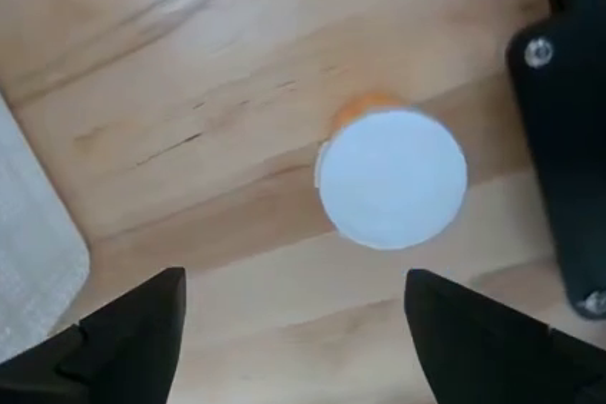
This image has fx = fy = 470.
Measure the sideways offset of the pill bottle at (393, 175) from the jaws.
right 33 mm
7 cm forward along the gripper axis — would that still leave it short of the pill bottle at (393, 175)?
nope
